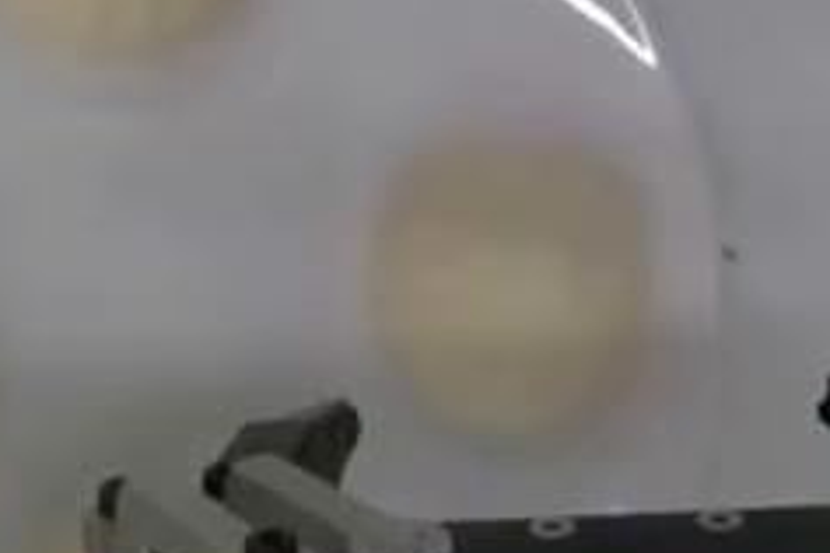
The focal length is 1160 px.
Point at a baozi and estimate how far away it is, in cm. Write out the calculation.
Pixel: (513, 281)
Edges: (511, 138), (511, 442)
Size in the image = 442 - 138 = 304 px
Physical size: about 9.0 cm
Distance = focal length * physical size / size in the image = 1160 * 9.0 / 304 = 34.3 cm
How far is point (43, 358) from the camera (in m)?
0.293
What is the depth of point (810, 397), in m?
0.383
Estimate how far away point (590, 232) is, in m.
0.358
